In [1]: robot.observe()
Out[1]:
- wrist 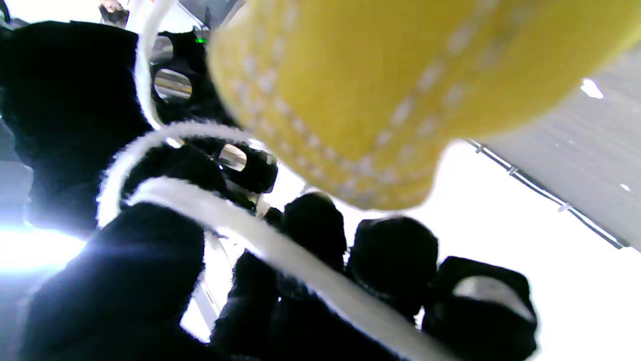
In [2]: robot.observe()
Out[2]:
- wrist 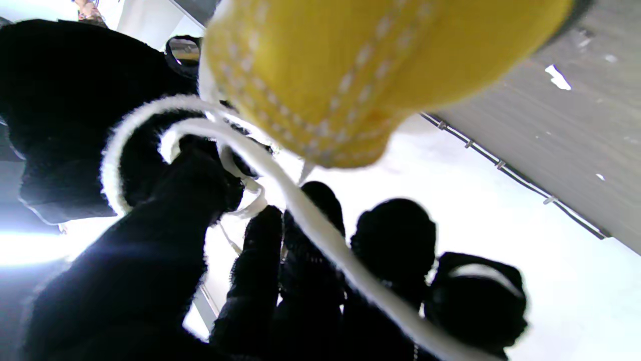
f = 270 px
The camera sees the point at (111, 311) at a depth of 51 mm.
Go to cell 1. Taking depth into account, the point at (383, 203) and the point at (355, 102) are 33 mm apart.
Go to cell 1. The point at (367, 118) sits 68 mm from the camera.
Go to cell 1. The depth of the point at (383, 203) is 84 mm.
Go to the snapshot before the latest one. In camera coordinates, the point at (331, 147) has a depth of 76 mm.
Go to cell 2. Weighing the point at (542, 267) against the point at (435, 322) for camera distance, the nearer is the point at (435, 322).
